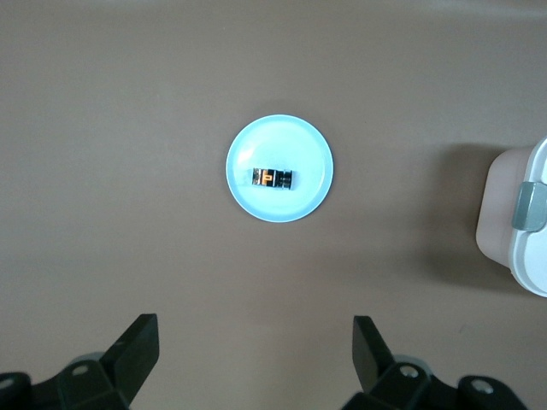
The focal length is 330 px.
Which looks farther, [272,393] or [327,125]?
[272,393]

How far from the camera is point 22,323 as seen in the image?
2.095 ft

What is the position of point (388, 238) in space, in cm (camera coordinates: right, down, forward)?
(20.5, 5.5, 60.3)

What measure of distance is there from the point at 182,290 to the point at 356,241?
1.109ft

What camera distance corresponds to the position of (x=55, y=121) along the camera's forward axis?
0.599 m

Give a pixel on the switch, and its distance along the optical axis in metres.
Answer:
[272, 178], 0.561 metres

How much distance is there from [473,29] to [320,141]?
32.3cm

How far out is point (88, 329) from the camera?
2.087 ft

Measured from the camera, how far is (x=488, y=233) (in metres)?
0.542

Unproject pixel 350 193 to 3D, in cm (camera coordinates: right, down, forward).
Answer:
(13.4, -2.7, 59.7)

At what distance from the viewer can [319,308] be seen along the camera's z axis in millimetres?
619

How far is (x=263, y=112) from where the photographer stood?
58.7cm

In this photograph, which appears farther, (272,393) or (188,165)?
(272,393)

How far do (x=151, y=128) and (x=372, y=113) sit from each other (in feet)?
1.295

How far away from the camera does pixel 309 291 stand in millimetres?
617

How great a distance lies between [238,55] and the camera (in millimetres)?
579

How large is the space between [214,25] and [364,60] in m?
0.270
